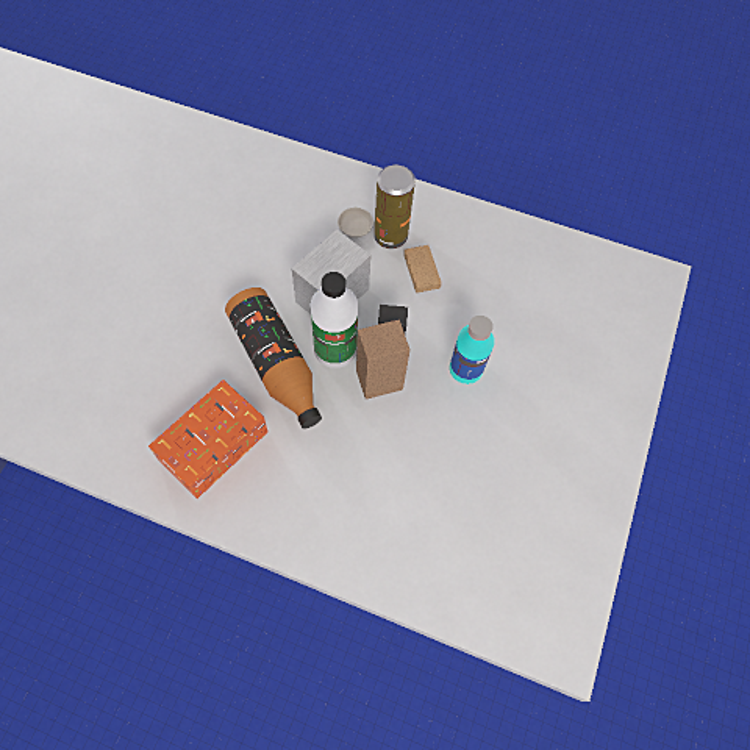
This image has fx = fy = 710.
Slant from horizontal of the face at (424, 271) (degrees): 0
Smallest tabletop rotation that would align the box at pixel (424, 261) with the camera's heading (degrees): 19
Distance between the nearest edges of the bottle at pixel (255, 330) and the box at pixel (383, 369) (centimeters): 6.3
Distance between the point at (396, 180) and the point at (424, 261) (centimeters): 13.8
